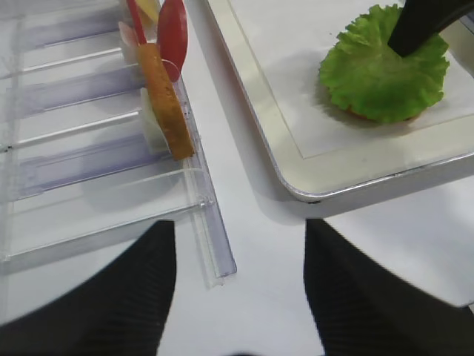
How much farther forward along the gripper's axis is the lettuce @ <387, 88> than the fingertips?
19.7 centimetres

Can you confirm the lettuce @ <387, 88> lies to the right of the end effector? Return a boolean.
true

